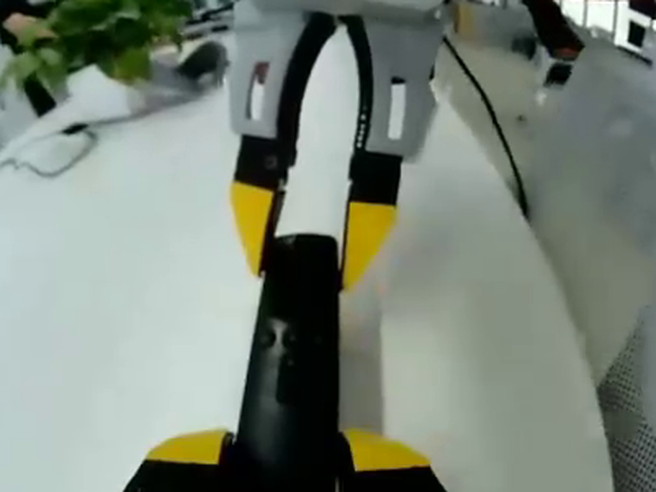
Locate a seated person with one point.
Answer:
(30,7)

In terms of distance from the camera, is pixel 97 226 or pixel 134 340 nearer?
pixel 134 340

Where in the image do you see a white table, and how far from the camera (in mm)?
[44, 342], 198 mm

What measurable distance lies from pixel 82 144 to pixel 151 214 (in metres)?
0.37

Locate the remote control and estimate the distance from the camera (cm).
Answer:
[285,384], 11.9 cm

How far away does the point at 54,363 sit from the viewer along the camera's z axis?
184 mm

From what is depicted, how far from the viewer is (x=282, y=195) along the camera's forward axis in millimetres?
154

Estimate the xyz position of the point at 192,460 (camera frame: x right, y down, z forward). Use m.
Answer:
(-0.034, 0.056, 0.073)

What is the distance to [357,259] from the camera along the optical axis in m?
0.16

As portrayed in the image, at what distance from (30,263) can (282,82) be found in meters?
0.34

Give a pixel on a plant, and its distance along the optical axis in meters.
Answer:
(98,25), 0.384 meters

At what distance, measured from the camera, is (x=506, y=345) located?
18.2cm

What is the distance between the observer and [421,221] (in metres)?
0.27

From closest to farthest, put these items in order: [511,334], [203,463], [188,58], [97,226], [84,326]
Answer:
1. [203,463]
2. [511,334]
3. [84,326]
4. [97,226]
5. [188,58]

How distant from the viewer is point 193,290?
0.760ft

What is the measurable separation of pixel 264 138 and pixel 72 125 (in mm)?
710

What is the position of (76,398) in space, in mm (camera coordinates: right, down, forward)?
(-162, 100, 166)

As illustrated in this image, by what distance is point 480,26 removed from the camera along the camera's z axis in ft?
10.99

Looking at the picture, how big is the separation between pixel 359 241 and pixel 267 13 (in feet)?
0.35

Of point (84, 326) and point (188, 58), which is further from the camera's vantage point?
point (188, 58)

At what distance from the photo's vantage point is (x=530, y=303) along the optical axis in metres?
0.20
